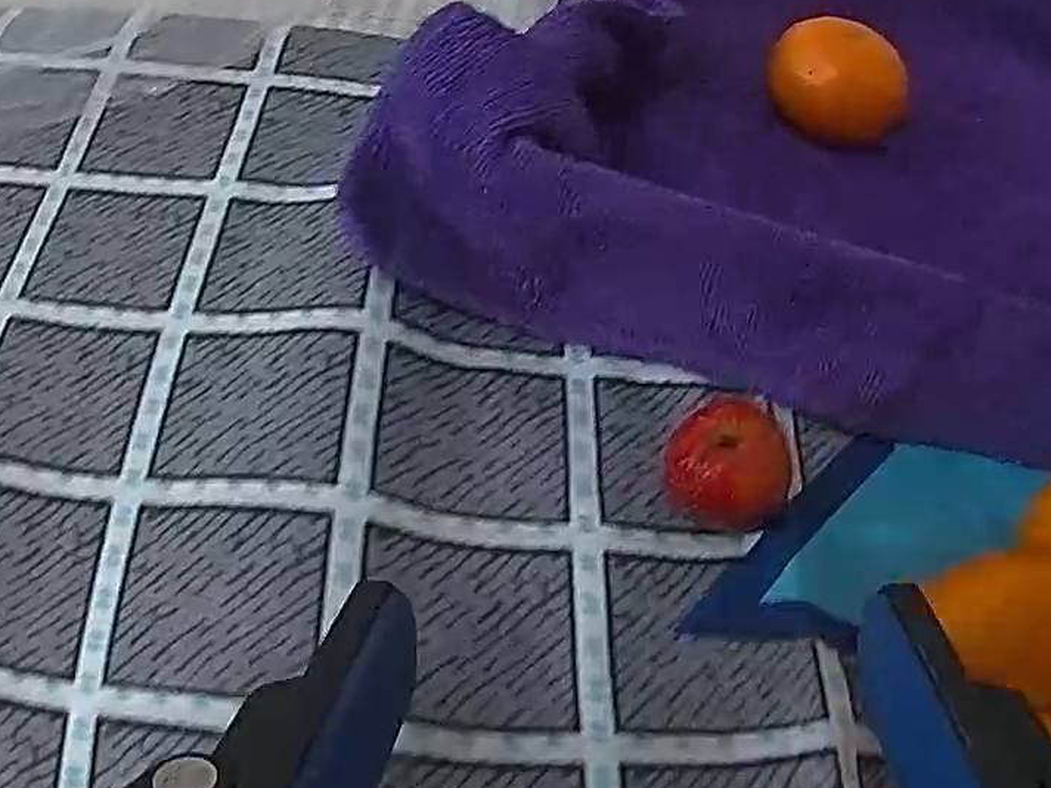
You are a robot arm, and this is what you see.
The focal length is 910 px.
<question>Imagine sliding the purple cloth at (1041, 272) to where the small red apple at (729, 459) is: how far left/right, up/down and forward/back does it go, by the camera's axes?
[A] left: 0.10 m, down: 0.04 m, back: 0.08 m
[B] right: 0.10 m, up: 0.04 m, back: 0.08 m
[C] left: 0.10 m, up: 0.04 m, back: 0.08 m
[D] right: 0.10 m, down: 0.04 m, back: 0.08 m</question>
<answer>[A]</answer>
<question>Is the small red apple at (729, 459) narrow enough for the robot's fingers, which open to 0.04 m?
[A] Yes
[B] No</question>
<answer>[A]</answer>
